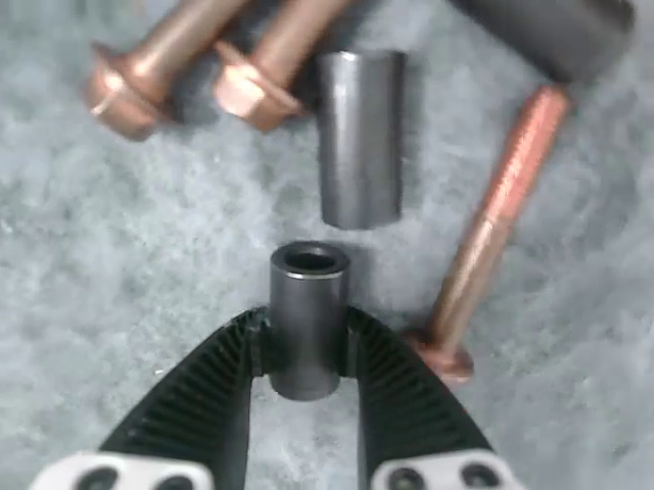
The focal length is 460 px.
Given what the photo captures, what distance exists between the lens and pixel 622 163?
0.357 ft

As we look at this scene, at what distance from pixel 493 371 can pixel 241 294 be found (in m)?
0.072

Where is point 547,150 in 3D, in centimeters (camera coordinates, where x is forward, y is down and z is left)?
(10.0, -2.0, -4.5)

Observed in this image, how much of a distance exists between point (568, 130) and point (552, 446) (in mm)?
95

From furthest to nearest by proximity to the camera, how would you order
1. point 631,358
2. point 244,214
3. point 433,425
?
1. point 631,358
2. point 244,214
3. point 433,425

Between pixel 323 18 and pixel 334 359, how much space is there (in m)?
0.074

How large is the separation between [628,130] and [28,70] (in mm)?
131

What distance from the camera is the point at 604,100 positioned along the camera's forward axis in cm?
10.3

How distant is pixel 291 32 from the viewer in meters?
0.088

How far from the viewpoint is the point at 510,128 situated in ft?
0.338

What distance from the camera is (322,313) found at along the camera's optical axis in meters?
0.102

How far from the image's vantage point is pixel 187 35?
8.8 cm

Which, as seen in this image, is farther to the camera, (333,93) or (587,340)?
(587,340)

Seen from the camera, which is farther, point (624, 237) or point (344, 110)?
point (624, 237)

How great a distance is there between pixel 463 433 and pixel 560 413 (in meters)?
0.069

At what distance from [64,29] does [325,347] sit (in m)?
0.087

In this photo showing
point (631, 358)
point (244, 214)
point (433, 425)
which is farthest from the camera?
point (631, 358)

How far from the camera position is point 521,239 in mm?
113

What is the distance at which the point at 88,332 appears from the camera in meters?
0.117

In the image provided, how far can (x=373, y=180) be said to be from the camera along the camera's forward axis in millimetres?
96

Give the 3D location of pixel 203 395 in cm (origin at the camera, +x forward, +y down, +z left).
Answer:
(9.1, 3.0, 2.7)

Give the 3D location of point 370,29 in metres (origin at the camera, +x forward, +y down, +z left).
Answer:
(0.095, -0.045, -0.007)

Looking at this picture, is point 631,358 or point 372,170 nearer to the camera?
point 372,170
